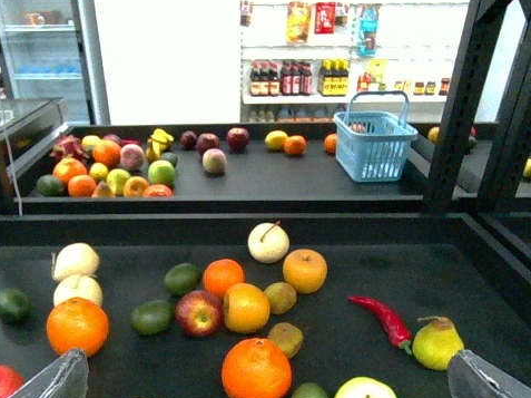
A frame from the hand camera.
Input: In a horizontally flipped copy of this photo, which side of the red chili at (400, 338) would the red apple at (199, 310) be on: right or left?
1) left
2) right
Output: 2) right
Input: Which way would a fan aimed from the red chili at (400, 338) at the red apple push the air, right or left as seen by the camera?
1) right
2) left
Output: 2) left
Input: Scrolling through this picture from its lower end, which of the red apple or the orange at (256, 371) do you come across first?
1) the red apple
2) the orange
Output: 2) the orange
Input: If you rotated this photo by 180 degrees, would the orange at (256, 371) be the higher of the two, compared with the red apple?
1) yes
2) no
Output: 1) yes
